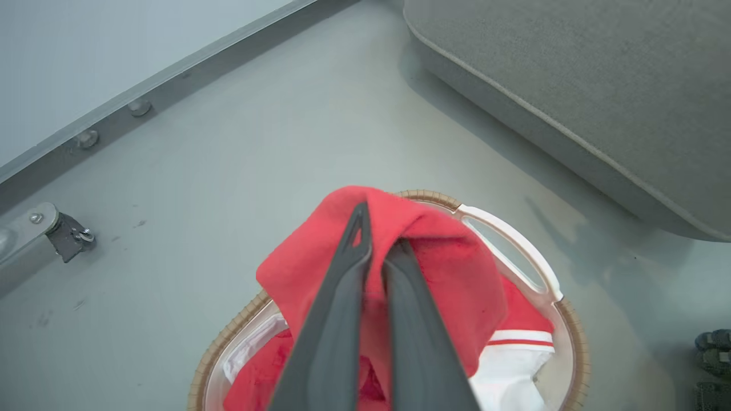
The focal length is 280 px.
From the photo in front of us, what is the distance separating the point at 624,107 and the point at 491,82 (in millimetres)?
155

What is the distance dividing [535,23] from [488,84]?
0.101 meters

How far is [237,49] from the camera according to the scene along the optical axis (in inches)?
22.51

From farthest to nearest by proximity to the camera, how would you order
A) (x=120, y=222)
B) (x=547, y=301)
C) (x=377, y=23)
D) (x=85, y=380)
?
(x=377, y=23) → (x=120, y=222) → (x=85, y=380) → (x=547, y=301)

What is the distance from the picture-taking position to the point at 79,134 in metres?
0.447

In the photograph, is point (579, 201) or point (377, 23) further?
point (377, 23)

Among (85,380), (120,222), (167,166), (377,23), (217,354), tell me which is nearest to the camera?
(217,354)

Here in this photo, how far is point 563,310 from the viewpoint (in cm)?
22.9

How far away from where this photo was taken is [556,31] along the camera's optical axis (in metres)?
0.285

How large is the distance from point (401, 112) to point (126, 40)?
1.419 ft

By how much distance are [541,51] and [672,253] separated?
38.3 centimetres

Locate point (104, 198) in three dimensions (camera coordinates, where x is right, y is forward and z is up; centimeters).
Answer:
(-41.8, 43.1, -0.4)

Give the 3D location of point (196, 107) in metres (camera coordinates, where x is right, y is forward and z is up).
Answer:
(-0.312, 0.510, 0.166)

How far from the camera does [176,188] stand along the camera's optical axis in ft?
1.441

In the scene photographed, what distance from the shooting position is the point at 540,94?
0.344 metres

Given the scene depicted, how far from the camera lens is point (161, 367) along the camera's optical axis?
0.335 metres

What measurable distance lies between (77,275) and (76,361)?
117mm

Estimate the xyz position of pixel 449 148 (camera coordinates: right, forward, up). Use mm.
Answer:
(144, 474, 81)

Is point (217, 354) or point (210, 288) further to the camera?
point (210, 288)

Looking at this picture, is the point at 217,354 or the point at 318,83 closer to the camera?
the point at 217,354

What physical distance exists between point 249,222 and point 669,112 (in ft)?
1.683

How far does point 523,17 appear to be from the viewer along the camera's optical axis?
0.983ft

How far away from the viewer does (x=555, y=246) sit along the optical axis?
405 mm
